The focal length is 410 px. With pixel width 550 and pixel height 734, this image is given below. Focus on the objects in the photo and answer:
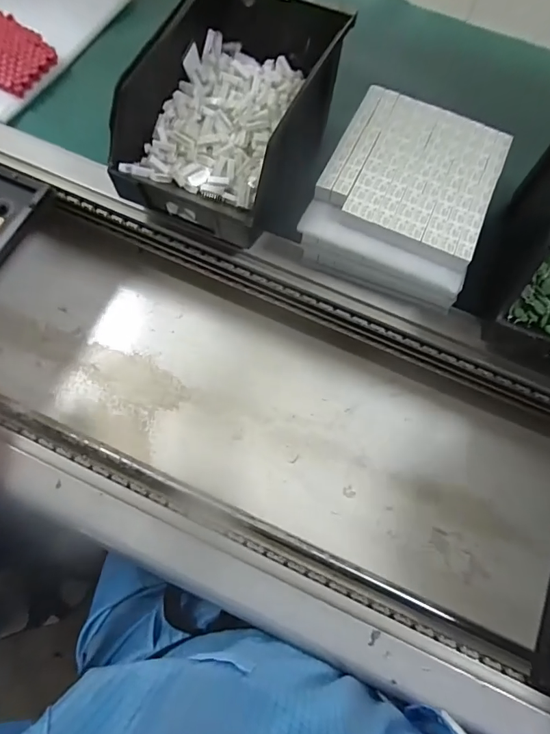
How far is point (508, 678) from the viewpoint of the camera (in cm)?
32.0

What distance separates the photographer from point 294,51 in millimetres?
430

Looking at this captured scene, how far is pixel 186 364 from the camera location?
0.501 m

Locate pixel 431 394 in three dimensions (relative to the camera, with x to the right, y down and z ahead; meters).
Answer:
(0.186, 0.032, 0.486)

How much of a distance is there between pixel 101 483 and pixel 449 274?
358 mm

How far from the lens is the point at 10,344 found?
0.499 meters

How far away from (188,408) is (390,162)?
0.339 m

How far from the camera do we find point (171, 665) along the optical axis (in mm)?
232

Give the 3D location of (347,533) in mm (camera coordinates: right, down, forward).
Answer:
(80, 184, 453)

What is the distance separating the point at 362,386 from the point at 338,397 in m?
0.031

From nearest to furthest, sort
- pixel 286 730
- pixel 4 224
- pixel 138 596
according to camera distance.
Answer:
pixel 286 730 → pixel 4 224 → pixel 138 596

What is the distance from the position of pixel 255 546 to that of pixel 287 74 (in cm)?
46.5

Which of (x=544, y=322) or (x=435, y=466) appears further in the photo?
(x=435, y=466)

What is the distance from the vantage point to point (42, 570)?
883 millimetres

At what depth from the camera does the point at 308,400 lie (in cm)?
49.4

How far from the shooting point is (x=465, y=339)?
411mm

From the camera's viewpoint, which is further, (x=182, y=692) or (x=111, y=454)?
(x=111, y=454)

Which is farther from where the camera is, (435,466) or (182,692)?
(435,466)

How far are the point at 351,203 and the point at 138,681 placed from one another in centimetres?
38.0

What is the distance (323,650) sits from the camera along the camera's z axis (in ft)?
1.046

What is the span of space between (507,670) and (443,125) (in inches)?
19.53

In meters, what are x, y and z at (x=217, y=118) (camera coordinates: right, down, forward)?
(-0.058, -0.251, 0.414)

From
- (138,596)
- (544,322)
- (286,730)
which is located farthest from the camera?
(138,596)
